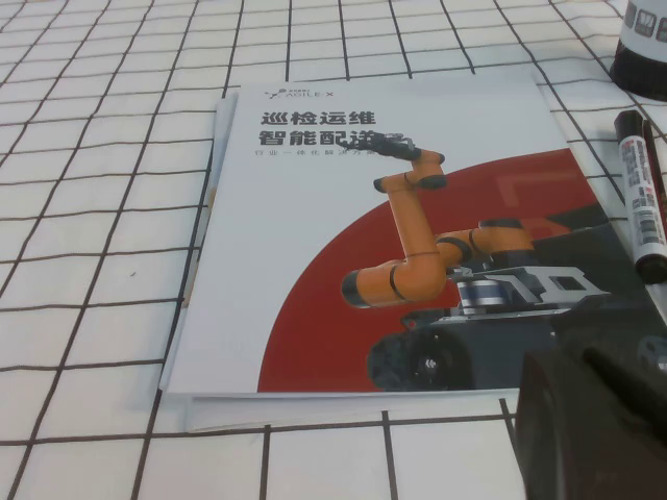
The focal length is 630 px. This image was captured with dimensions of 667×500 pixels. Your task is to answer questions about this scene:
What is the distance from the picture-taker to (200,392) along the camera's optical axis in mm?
266

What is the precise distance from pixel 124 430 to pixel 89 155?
232 millimetres

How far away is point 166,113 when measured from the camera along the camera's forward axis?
1.537ft

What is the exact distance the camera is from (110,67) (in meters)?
0.537

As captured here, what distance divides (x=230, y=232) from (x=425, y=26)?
1.052 feet

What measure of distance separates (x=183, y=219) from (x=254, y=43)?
0.253m

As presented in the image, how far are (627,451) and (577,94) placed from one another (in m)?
0.420

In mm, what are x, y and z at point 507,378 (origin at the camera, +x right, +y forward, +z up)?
(74, 262, -49)

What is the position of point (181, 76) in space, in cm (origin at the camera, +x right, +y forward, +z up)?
(-11.8, 51.4, 14.8)

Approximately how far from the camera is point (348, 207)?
0.355 metres

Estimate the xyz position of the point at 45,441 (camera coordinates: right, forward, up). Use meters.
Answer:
(-0.115, 0.261, -0.075)

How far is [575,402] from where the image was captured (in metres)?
0.089

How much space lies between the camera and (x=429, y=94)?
0.456m

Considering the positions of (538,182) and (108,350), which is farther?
(538,182)

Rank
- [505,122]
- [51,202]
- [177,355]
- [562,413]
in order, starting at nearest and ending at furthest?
[562,413], [177,355], [51,202], [505,122]

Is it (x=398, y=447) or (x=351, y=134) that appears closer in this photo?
(x=398, y=447)

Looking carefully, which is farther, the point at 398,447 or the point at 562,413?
the point at 398,447

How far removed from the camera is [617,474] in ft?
0.226

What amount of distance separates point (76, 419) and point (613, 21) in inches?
20.35

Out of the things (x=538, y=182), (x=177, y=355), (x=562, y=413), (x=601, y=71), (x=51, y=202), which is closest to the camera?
(x=562, y=413)

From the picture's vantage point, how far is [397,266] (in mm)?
317

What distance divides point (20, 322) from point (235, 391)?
0.411 ft

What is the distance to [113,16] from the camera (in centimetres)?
63.0
